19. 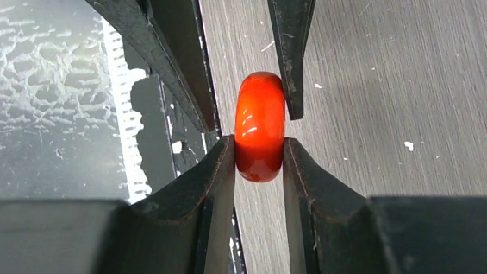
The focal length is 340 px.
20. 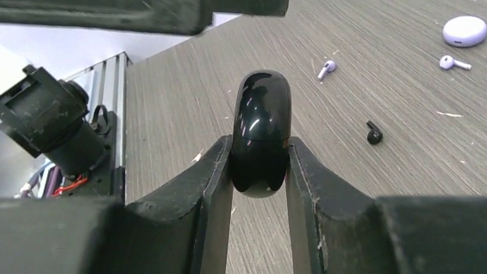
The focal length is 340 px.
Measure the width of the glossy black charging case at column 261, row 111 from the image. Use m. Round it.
My estimate is 0.02 metres.
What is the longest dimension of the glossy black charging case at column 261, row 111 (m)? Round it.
About 0.05 metres.
